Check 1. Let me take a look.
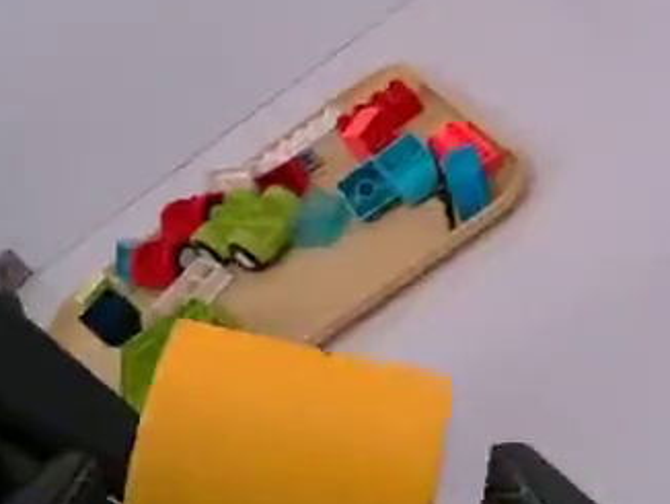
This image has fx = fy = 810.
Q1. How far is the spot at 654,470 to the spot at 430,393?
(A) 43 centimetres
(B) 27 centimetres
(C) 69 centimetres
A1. (B) 27 centimetres

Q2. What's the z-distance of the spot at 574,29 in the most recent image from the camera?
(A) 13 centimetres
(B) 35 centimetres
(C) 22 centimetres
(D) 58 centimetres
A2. (D) 58 centimetres

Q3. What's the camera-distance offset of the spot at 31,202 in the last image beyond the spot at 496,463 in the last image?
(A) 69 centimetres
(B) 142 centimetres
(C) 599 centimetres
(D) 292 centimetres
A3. (A) 69 centimetres

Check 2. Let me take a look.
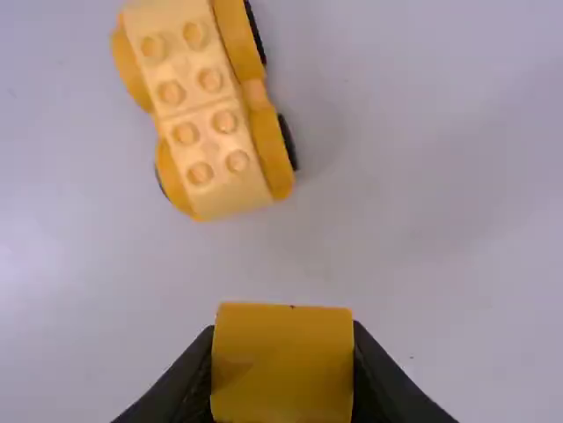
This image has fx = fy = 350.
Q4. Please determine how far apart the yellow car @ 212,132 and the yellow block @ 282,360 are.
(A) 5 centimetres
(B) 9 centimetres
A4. (B) 9 centimetres

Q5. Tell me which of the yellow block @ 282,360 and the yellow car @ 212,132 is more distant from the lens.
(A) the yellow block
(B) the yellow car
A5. (B) the yellow car

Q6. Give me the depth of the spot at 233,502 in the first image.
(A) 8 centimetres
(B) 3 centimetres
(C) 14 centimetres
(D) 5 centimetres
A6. (A) 8 centimetres

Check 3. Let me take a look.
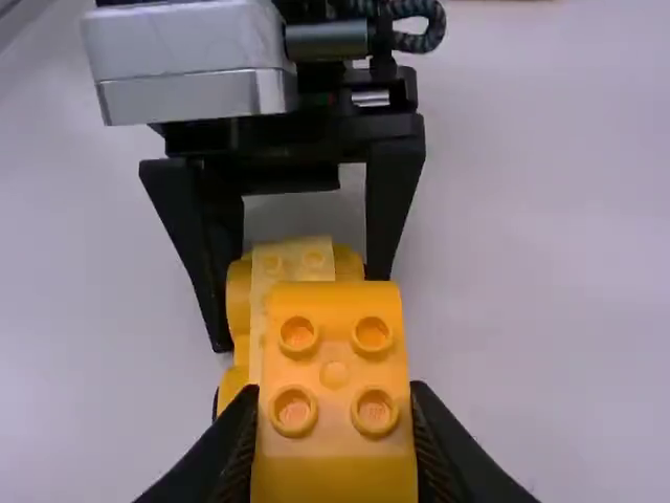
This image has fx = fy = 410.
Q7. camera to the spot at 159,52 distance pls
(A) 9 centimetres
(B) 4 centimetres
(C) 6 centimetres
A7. (A) 9 centimetres

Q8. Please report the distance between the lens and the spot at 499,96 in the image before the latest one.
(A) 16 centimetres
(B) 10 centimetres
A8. (A) 16 centimetres

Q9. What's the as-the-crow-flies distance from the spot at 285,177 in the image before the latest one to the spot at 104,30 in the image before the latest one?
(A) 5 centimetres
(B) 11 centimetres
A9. (B) 11 centimetres

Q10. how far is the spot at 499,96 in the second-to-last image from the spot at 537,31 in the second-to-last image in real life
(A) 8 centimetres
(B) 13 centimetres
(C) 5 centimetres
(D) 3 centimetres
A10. (D) 3 centimetres

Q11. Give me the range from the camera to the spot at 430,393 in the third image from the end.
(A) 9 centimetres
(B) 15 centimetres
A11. (A) 9 centimetres

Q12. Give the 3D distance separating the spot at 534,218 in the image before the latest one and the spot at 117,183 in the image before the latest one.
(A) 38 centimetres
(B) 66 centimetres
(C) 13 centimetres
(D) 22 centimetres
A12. (D) 22 centimetres

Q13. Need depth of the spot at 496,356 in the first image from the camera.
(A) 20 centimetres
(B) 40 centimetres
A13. (B) 40 centimetres

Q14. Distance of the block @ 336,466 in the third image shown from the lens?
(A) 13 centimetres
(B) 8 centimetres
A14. (B) 8 centimetres

